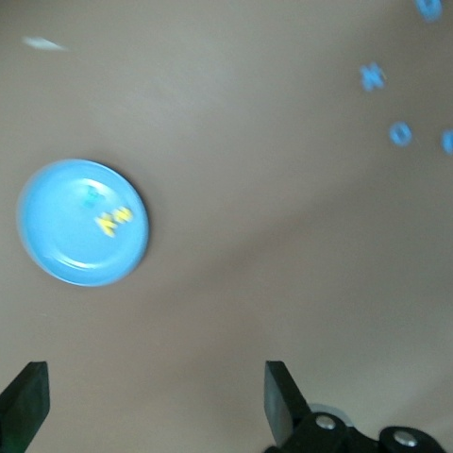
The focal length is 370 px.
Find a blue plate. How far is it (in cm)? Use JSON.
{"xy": [82, 226], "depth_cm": 57.7}
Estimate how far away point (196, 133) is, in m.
0.536
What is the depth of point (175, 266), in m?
0.586
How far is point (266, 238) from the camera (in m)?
0.563
